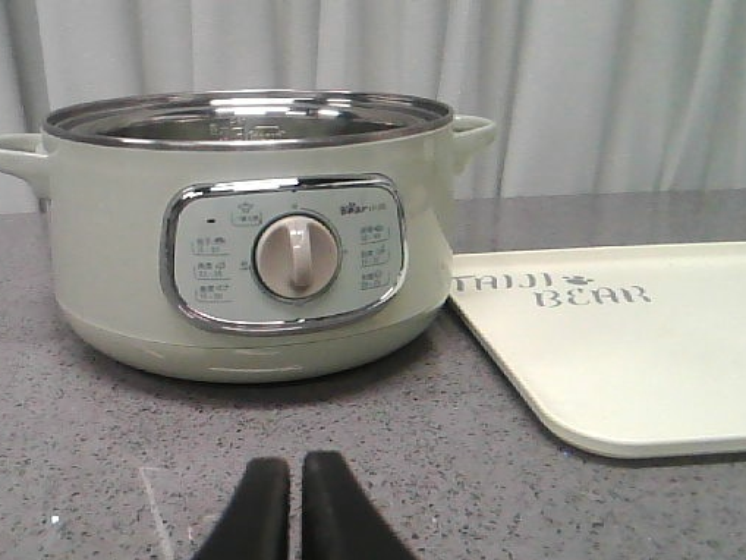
Measured along the approach axis, the fingertips are short of the pot @ (245,235) by 220 millimetres.
Horizontally, the cream-white tray @ (636,351) is offset from the gripper to the right.
Moving straight along its axis, the tool tip reaches the level of the cream-white tray @ (636,351) after 281 millimetres.
